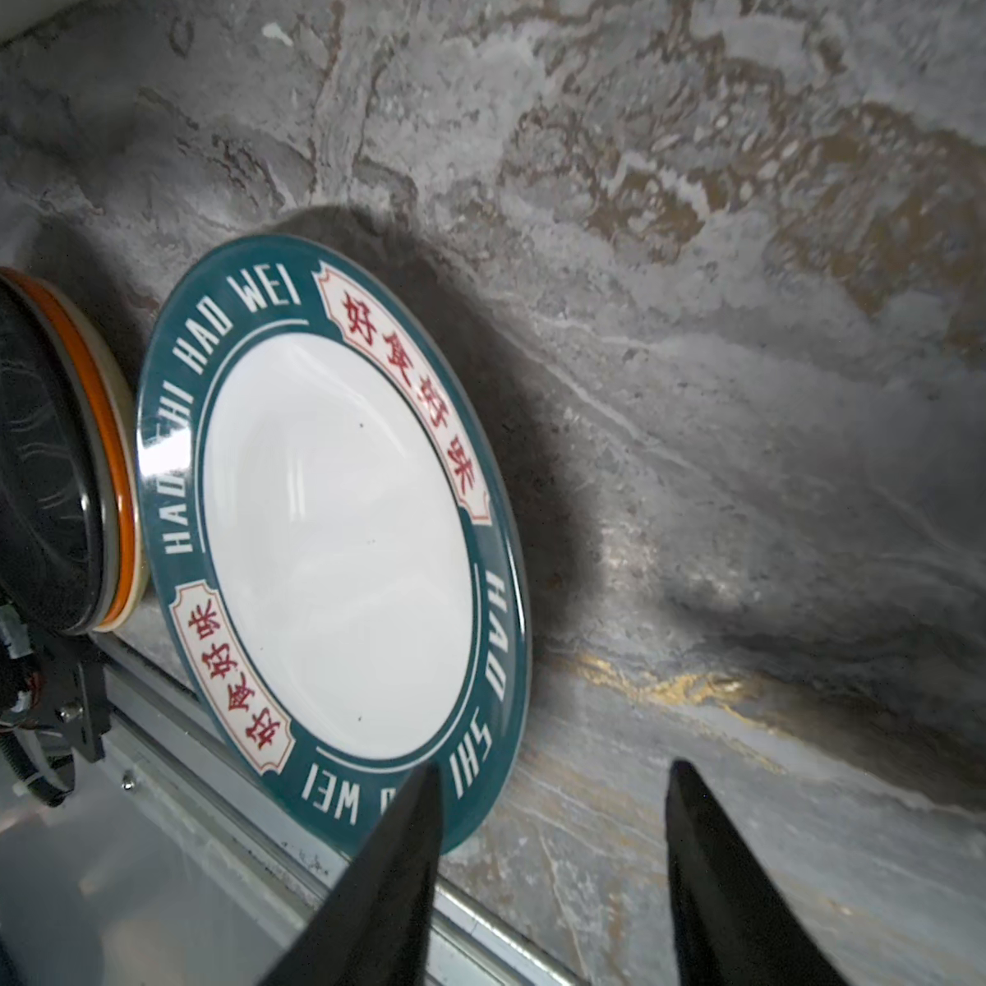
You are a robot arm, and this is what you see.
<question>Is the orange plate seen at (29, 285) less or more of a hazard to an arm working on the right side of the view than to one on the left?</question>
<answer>Less.</answer>
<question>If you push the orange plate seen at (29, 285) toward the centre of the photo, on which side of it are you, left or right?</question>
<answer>Left.</answer>
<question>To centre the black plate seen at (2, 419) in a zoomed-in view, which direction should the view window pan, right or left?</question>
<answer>Left.</answer>
